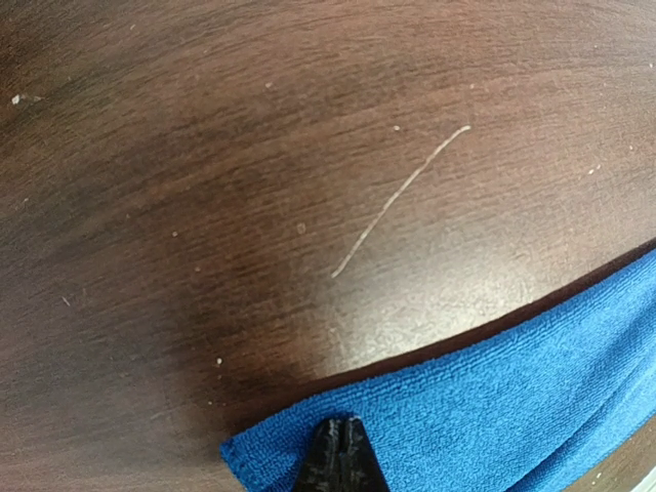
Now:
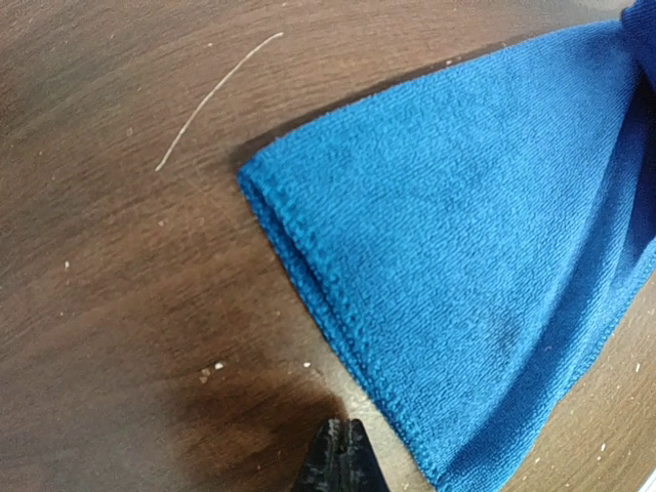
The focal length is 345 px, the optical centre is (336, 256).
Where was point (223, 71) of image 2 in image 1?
[411, 168]
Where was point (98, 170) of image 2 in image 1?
[262, 268]
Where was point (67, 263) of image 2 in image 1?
[220, 359]
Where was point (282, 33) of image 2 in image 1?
[469, 126]
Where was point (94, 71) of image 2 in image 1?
[248, 133]
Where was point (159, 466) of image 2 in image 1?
out of view
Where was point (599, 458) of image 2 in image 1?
[593, 483]
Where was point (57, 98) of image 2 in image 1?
[194, 163]
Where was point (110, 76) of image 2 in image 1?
[271, 146]
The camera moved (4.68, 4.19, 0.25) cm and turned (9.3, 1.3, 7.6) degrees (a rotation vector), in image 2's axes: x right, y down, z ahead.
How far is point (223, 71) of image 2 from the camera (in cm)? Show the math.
Same point in image 1: (411, 168)
Lens distortion: too large to triangulate
Depth ≈ 8.5 cm
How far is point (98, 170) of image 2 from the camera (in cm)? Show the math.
Same point in image 1: (262, 268)
Lens distortion: too large to triangulate
Depth ≈ 7.7 cm
